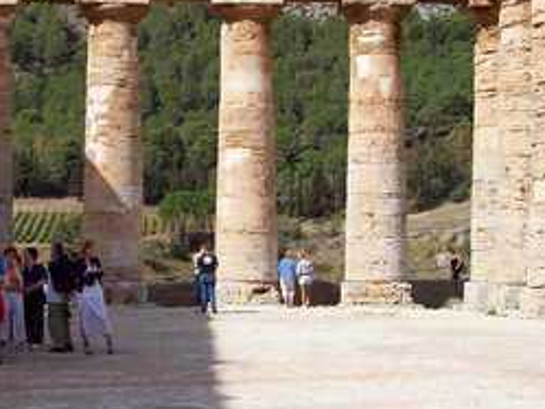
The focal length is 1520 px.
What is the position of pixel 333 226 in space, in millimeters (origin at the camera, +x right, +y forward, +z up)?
(2763, 69802, -990)

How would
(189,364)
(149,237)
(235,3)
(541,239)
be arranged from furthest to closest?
1. (149,237)
2. (235,3)
3. (541,239)
4. (189,364)

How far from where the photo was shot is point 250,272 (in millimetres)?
30646

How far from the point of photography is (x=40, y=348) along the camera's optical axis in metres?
19.5

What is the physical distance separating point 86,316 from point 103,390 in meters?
4.93

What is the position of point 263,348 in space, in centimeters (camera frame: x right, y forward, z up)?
(-11, 1863, -176)

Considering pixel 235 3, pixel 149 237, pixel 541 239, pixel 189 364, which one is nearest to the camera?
pixel 189 364

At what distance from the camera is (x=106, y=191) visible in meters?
30.6

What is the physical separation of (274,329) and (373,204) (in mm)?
8306

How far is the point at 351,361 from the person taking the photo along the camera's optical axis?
54.8 feet

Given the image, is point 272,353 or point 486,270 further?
point 486,270

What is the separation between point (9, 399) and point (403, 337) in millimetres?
8833

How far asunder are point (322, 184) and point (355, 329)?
5369 centimetres

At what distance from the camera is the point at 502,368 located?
51.7ft

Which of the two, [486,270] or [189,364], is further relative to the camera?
[486,270]

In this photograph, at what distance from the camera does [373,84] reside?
102 feet

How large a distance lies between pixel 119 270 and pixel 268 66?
16.8ft

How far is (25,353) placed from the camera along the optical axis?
738 inches

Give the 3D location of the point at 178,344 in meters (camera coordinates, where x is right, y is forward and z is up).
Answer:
(-1.22, 19.67, -1.81)

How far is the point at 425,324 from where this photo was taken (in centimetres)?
2419

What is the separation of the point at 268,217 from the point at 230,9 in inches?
169

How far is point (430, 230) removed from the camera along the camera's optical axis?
59517 millimetres

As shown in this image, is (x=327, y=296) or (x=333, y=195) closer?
(x=327, y=296)
